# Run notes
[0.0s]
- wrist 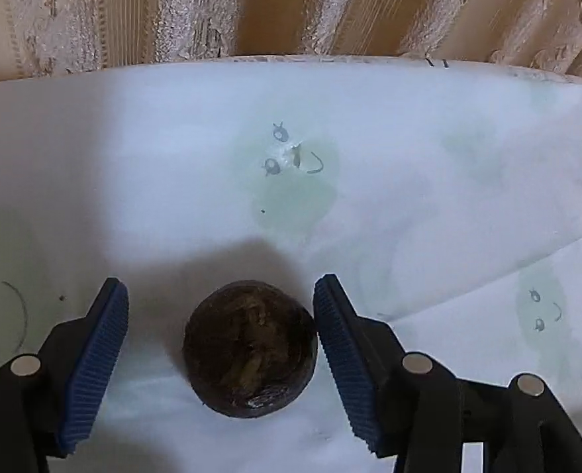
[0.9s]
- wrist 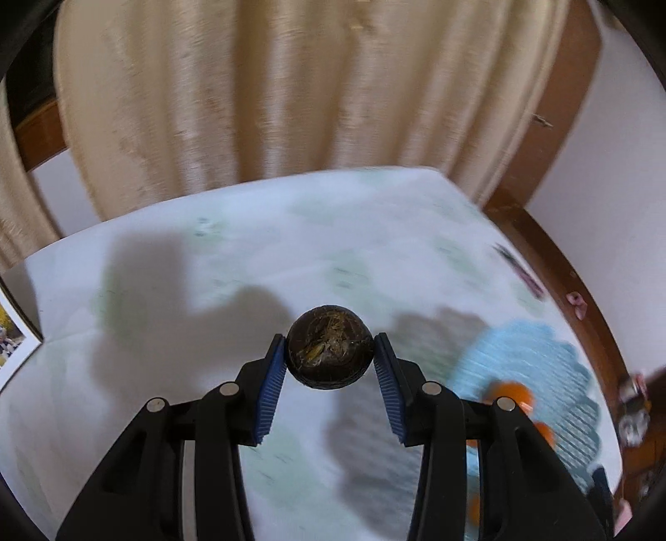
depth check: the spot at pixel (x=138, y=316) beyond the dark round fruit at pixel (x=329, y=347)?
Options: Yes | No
Yes
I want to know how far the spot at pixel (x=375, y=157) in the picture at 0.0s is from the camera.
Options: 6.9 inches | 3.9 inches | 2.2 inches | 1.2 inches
6.9 inches
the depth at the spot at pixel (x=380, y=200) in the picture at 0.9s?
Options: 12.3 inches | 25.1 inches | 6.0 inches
12.3 inches
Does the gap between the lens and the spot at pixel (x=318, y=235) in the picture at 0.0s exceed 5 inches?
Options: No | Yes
Yes
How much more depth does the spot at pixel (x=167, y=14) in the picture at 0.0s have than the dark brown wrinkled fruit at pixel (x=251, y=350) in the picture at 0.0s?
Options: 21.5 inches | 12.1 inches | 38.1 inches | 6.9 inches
6.9 inches
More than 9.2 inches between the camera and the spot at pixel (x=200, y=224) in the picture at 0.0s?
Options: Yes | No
No
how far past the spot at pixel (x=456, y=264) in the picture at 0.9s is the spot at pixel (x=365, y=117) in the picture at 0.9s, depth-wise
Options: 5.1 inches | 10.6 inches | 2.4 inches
10.6 inches
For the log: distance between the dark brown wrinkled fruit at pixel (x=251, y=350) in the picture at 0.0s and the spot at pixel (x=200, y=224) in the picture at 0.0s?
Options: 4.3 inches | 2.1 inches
2.1 inches
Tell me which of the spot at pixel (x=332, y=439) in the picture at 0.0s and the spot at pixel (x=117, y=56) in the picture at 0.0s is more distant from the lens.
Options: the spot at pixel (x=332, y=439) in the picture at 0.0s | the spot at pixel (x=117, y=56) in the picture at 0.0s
the spot at pixel (x=117, y=56) in the picture at 0.0s
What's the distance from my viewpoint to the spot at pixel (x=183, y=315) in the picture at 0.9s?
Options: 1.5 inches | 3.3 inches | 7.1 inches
7.1 inches
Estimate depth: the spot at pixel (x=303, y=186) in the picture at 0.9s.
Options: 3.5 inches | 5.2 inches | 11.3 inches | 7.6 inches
11.3 inches
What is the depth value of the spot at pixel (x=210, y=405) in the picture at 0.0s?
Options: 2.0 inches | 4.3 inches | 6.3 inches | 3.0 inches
4.3 inches
